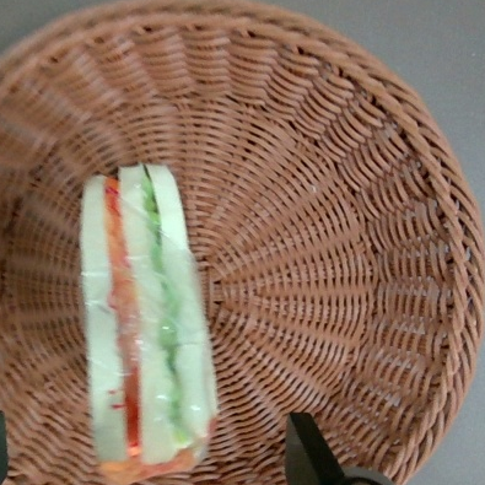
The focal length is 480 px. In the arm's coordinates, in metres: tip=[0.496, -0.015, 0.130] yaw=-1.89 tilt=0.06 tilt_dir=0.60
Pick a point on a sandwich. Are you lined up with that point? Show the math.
Sandwich: pixel (146, 327)
Going straight down, the gripper lands at: (152, 406)
Offset right in the picture ≈ -0.004 m
Offset up in the picture ≈ 0.024 m
Picture right, in the arm's axes = (cos(yaw), sin(yaw)) = (cos(-1.89), sin(-1.89)) = (-0.314, -0.949)
Picture up, in the arm's axes = (-sin(yaw), cos(yaw)) = (0.949, -0.314)
Move = offset right × picture right + offset up × picture up = -0.004 × (-0.314, -0.949) + 0.024 × (0.949, -0.314) = (0.024, -0.004) m
Goal = tip + move = (0.496, -0.015) + (0.024, -0.004) = (0.520, -0.019) m
Length of the move = √(0.024² + (-0.004)²) = 0.024 m
Lined up (within 0.02 m)? 0.024 ≥ 0.02, so no
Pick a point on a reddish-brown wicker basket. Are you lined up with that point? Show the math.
Reddish-brown wicker basket: pixel (341, 248)
Going straight down, the gripper lands at: (152, 406)
Offset right in the picture ≈ 0.096 m
Offset up in the picture ≈ 0.047 m
Picture right, in the arm's axes = (cos(yaw), sin(yaw)) = (cos(-1.89), sin(-1.89)) = (-0.314, -0.949)
Picture up, in the arm's axes = (-sin(yaw), cos(yaw)) = (0.949, -0.314)
Move = offset right × picture right + offset up × picture up = 0.096 × (-0.314, -0.949) + 0.047 × (0.949, -0.314) = (0.014, -0.106) m
Goal = tip + move = (0.496, -0.015) + (0.014, -0.106) = (0.510, -0.121) m
Length of the move = √(0.014² + (-0.106)²) = 0.107 m
Lined up (within 0.02 m)? 0.107 ≥ 0.02, so no
